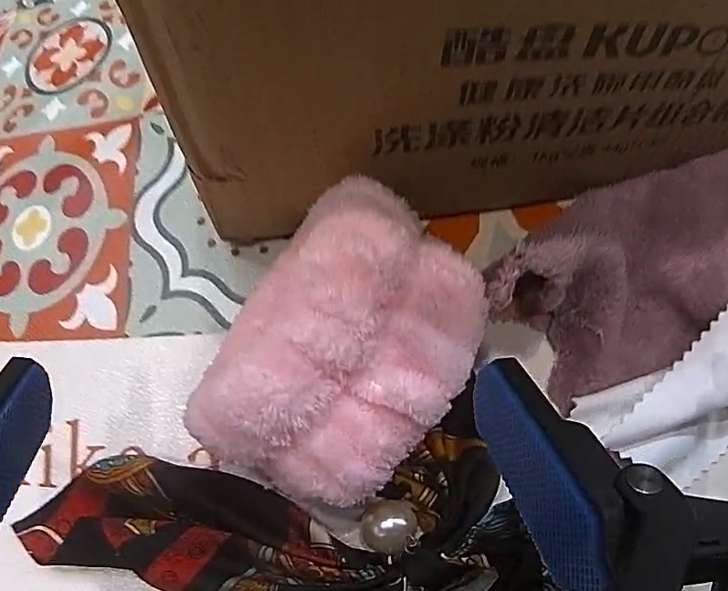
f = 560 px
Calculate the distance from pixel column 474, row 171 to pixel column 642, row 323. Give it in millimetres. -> About 83 millimetres
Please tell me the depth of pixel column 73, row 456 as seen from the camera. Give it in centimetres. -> About 17.3 centimetres
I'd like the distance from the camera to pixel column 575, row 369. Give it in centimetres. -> About 18.0 centimetres
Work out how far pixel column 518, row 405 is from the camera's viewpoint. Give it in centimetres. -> About 10.1 centimetres
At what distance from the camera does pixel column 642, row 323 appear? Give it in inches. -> About 7.2 inches
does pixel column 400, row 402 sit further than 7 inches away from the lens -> No
